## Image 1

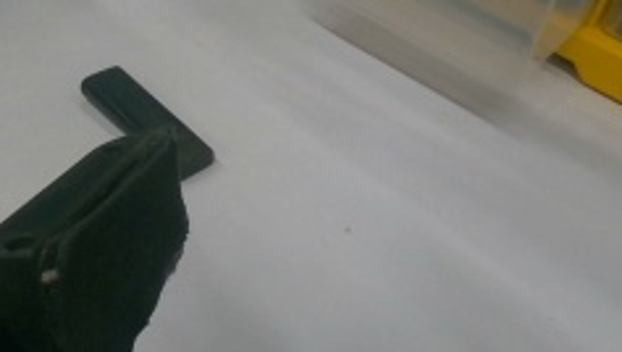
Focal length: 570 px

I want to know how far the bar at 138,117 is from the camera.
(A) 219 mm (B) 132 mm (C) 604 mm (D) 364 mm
A
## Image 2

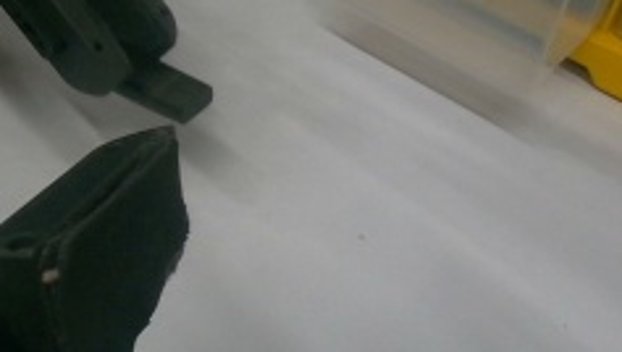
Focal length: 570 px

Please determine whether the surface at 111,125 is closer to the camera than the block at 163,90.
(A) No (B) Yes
A
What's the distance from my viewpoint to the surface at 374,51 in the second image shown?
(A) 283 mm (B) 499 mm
A
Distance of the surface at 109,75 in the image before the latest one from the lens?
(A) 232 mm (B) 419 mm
A
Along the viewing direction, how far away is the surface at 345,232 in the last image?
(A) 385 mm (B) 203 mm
B
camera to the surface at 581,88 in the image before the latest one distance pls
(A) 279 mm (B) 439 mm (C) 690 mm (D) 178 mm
A
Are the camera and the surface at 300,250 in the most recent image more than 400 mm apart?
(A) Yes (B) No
B
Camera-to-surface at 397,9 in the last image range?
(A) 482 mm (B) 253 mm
B
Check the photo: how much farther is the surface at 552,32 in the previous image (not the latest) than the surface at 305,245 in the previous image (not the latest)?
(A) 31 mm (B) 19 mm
A
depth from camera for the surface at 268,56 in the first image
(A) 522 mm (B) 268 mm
B
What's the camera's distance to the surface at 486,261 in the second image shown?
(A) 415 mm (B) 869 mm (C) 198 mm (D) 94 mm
C
